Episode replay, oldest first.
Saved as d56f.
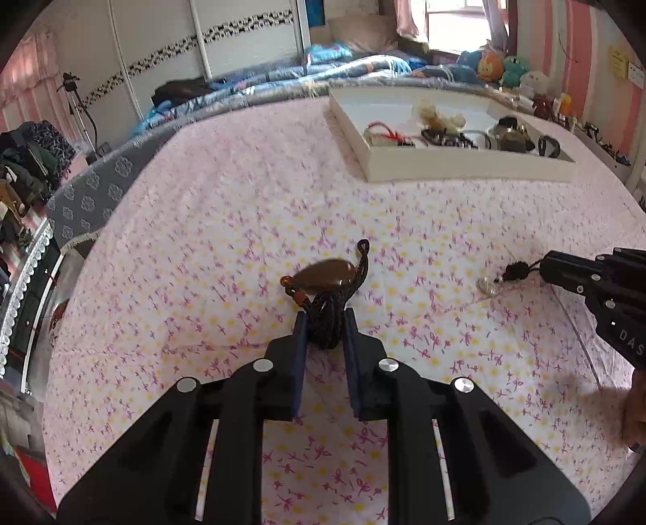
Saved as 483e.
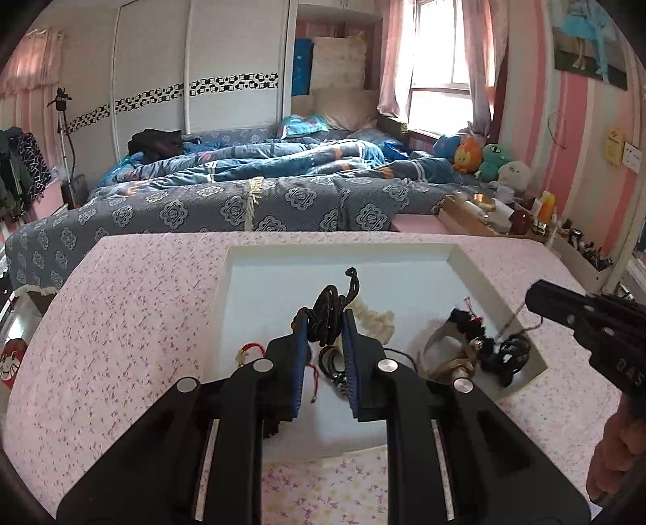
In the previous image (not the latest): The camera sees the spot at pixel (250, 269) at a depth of 16.2 cm.
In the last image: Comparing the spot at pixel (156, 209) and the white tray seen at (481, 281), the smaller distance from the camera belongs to the white tray seen at (481, 281).
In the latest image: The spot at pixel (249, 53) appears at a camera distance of 172.6 cm.
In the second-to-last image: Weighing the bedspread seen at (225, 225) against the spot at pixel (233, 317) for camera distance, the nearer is the spot at pixel (233, 317).
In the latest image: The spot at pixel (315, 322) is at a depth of 12.0 cm.
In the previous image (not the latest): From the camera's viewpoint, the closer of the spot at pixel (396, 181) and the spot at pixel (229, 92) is the spot at pixel (396, 181).
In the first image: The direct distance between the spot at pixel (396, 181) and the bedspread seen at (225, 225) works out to 15.2 cm.
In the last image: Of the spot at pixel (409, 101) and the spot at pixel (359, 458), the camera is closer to the spot at pixel (359, 458).
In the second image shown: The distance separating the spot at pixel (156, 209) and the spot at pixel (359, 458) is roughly 69.2 cm.
